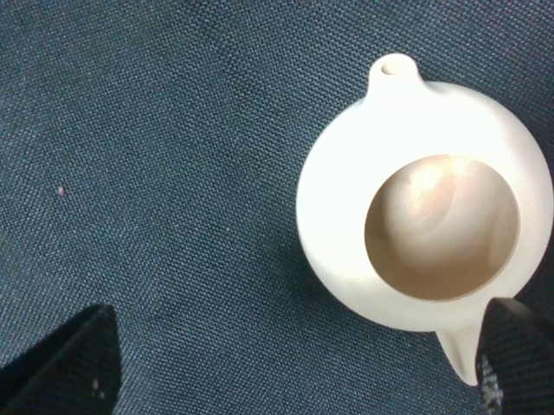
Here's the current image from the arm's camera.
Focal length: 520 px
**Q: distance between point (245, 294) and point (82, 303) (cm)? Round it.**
7

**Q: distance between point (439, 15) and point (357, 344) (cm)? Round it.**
14

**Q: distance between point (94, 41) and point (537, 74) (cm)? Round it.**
17

